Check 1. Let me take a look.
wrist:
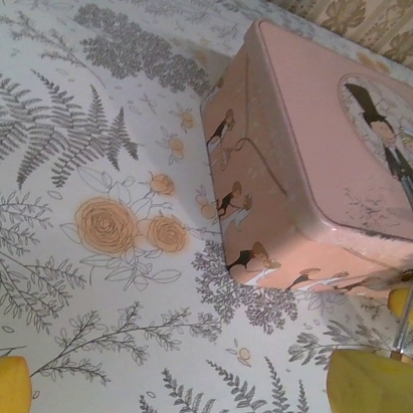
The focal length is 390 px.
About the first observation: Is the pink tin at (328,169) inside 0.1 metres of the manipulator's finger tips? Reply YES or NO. NO
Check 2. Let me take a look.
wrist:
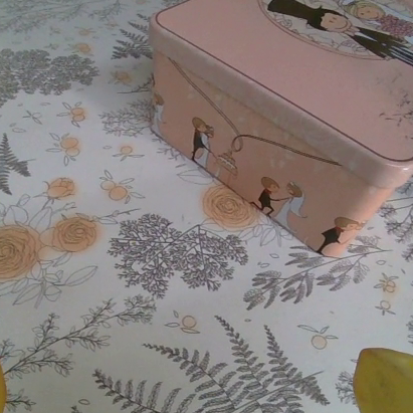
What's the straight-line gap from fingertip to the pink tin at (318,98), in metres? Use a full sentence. Right now, the pink tin at (318,98) is 0.172 metres from the gripper tips.
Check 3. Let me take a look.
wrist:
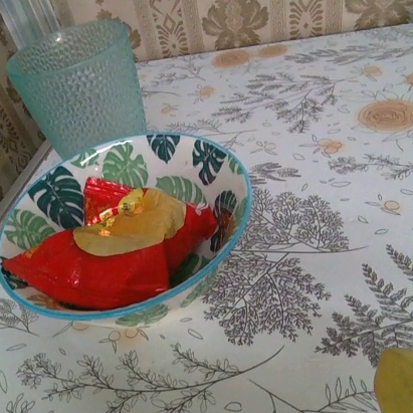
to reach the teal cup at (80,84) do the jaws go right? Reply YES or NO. NO
